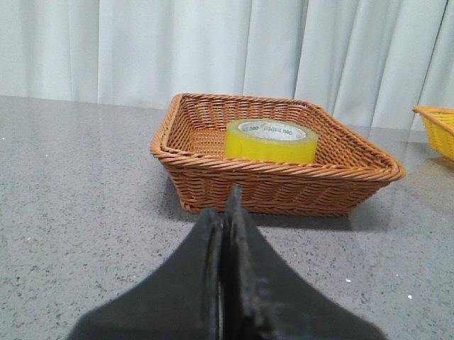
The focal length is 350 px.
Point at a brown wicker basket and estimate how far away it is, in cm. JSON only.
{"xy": [350, 169], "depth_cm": 30.8}
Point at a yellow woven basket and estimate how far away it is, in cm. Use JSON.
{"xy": [437, 132], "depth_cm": 58.4}
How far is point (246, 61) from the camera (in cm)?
74.6
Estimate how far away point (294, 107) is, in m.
0.614
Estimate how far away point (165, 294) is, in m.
0.067
